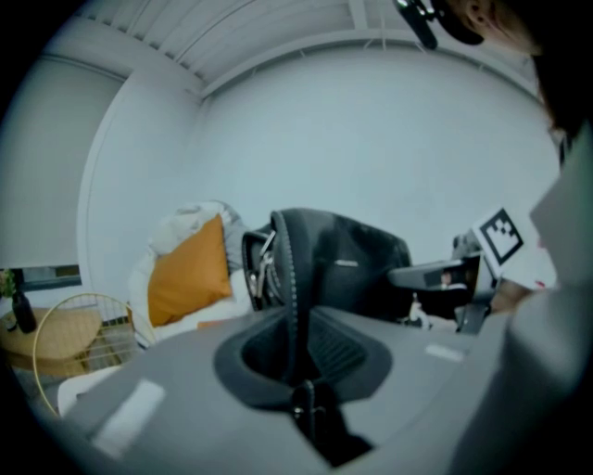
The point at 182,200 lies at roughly 119.0 centimetres from the camera.
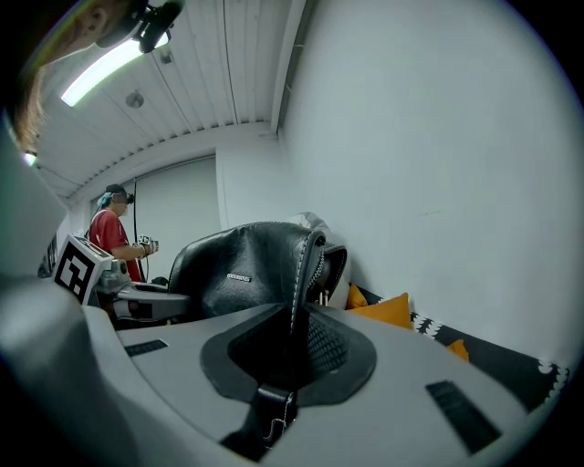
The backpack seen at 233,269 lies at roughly 13.4 centimetres from the camera.
